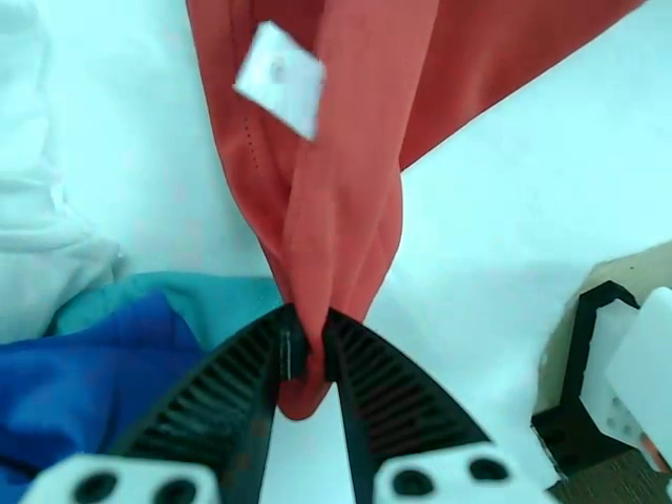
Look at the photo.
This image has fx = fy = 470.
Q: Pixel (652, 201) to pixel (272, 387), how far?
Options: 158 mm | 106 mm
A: 158 mm
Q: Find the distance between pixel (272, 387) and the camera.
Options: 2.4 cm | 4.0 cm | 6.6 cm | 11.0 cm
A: 11.0 cm
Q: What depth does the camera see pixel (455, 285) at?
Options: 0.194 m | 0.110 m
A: 0.194 m
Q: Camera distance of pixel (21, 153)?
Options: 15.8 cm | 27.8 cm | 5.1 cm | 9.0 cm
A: 15.8 cm
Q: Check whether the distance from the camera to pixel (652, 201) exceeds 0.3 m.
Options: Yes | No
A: No
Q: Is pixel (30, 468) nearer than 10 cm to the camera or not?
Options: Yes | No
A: No
